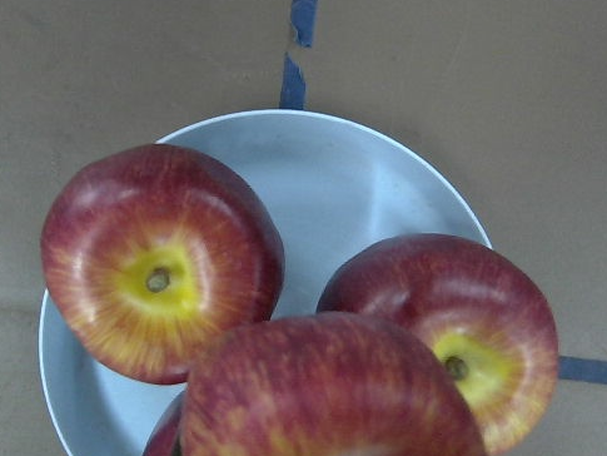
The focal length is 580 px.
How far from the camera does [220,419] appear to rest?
0.116 meters

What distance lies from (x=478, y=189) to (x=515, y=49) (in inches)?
2.27

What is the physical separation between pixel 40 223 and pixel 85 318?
8.2 cm

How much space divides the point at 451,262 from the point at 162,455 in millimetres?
101

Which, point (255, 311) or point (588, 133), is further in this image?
point (588, 133)

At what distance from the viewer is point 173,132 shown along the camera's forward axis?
0.230 meters

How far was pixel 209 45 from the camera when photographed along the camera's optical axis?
22.9cm

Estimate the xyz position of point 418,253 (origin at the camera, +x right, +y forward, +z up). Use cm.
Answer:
(3.6, 18.5, -0.8)

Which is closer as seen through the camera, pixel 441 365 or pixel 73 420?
pixel 441 365

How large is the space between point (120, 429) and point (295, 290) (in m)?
0.089

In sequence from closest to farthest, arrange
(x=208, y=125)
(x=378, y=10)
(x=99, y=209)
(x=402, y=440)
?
(x=402, y=440), (x=99, y=209), (x=208, y=125), (x=378, y=10)

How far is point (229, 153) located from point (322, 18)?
6.6 centimetres

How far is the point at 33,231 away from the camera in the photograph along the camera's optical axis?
0.229m

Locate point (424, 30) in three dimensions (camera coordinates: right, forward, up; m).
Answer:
(0.048, 0.235, 0.079)

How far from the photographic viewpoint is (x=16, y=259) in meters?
0.230

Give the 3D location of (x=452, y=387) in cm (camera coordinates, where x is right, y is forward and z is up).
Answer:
(3.2, 12.7, -3.4)

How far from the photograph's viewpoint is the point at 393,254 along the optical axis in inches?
7.34

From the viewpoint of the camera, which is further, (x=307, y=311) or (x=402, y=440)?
(x=307, y=311)

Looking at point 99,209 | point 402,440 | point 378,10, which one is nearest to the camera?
point 402,440

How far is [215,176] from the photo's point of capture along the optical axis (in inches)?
6.87

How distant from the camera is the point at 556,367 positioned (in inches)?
7.24

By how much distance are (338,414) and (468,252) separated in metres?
0.089

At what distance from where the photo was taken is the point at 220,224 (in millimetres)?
166
